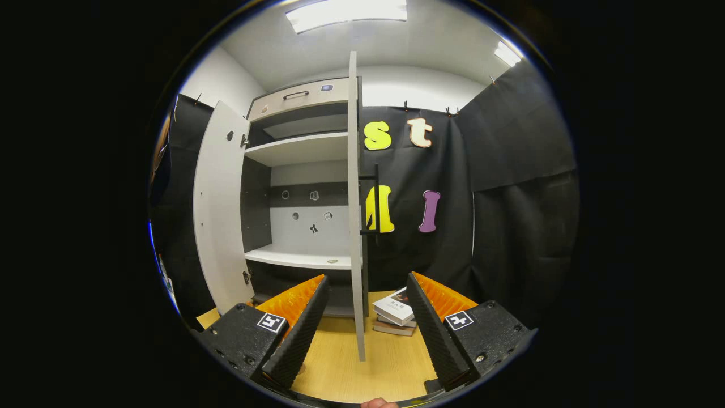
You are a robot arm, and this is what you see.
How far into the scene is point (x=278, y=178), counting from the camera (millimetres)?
722 mm

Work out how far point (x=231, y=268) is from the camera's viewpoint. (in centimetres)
43.4 cm

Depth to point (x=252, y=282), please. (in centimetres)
53.7 cm

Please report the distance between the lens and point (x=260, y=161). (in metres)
0.586 m

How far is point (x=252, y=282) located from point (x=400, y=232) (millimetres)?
851 mm

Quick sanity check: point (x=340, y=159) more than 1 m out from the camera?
nope

